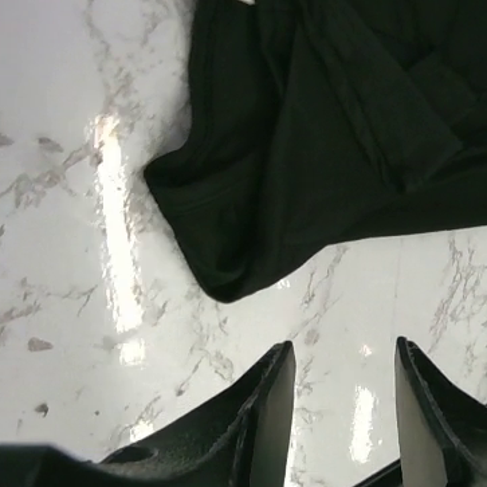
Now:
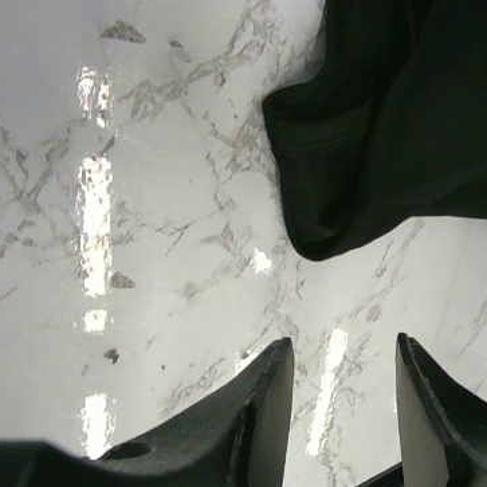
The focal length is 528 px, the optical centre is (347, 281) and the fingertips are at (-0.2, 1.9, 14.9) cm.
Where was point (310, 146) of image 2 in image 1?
[198, 202]
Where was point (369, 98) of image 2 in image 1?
[251, 151]
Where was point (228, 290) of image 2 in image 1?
[148, 337]
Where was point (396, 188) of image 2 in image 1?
[300, 224]
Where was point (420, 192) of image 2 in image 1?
[328, 223]
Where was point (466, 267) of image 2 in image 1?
[407, 280]
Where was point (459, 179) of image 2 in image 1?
[369, 204]
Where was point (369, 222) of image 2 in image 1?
[275, 260]
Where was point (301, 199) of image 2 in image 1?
[198, 250]
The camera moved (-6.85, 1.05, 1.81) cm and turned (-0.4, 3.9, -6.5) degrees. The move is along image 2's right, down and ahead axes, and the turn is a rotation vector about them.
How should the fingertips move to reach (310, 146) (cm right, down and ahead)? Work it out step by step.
In image 1: (198, 202)
Lens distortion: small
Corrected for the turn = (198, 202) rotated by (0.4, -3.9, 6.5) degrees = (169, 178)
Parallax in x = 169 - 310 = -141 px
Pixels from centre = 169 - 347 = -178 px
Depth = (focal length × move right - pixels from centre × move ahead) / parallax = (528 × (-6.85) - (-178) × 1.81) / (-141) = (-3616.8 - (-322.18)) / (-141) = -3294.62 / (-141) = 23.4 cm
Right of the camera = (x - centre x) × depth / focal length = (310 - 347) × 23.4 / 528 = -1.6 cm
Down from the camera = (y - centre y) × depth / focal length = (146 - 281) × 23.4 / 528 = -6.0 cm
Offset = (right, down, depth) - fingertips = (-1.6, -6.0, 23.4) - (-0.2, 1.9, 14.9) = (-1.4, -7.9, 8.5) cm
Would the fingertips close on that exact spot? no
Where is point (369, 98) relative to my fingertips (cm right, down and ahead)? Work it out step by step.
In image 1: (251, 151)
Lens distortion: small
Corrected for the turn = (251, 151) rotated by (0.4, -3.9, 6.5) degrees = (229, 133)
Parallax in x = 229 - 369 = -140 px
Pixels from centre = 229 - 347 = -118 px
Depth = (focal length × move right - pixels from centre × move ahead) / parallax = (528 × (-6.85) - (-118) × 1.81) / (-140) = (-3616.8 - (-213.58)) / (-140) = -3403.22 / (-140) = 24.3 cm
Right of the camera = (x - centre x) × depth / focal length = (369 - 347) × 24.3 / 528 = 1.0 cm
Down from the camera = (y - centre y) × depth / focal length = (98 - 281) × 24.3 / 528 = -8.4 cm
Offset = (right, down, depth) - fingertips = (1.0, -8.4, 24.3) - (-0.2, 1.9, 14.9) = (1.2, -10.3, 9.4) cm
Would the fingertips close on that exact spot? no
